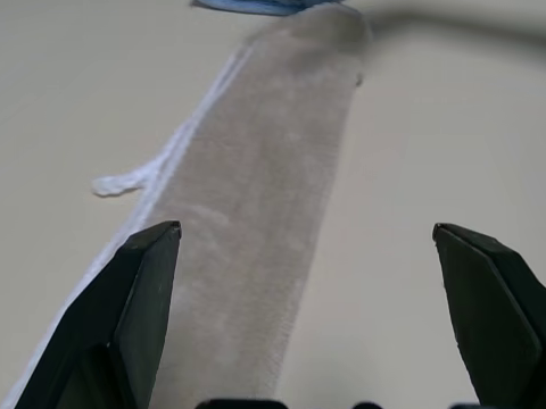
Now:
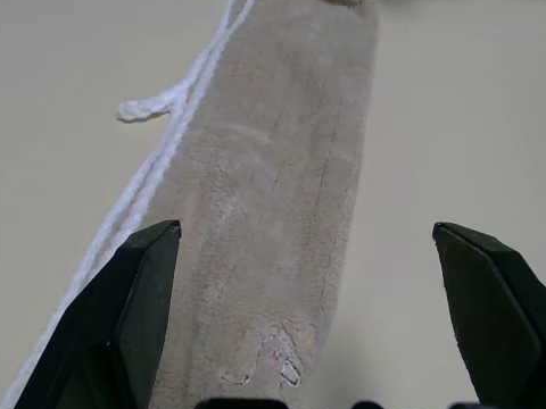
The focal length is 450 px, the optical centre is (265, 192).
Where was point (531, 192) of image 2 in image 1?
hidden
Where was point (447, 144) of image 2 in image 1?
[411, 223]
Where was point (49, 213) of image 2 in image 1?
[18, 291]
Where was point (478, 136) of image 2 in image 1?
[443, 215]
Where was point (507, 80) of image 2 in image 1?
[480, 152]
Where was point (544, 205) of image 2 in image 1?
hidden
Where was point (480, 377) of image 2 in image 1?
on the gripper
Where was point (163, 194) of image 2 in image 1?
hidden
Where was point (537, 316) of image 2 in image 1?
on the gripper
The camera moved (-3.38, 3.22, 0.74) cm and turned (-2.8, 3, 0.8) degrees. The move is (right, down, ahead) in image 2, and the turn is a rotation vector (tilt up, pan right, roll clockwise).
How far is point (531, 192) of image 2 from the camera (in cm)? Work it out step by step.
In image 1: hidden, so can't triangulate
Depth ≈ 23.4 cm
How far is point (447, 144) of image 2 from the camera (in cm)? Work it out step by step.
In image 1: (411, 223)
Lens distortion: small
With the camera's turn undone = (411, 223) rotated by (2.8, -3, -0.8) degrees = (385, 199)
Parallax in x = 385 - 447 = -62 px
Pixels from centre = 385 - 265 = 120 px
Depth = (focal length × move right - pixels from centre × move ahead) / parallax = (450 × (-3.38) - 120 × 0.74) / (-62) = (-1521 - 88.8) / (-62) = -1609.8 / (-62) = 26.0 cm
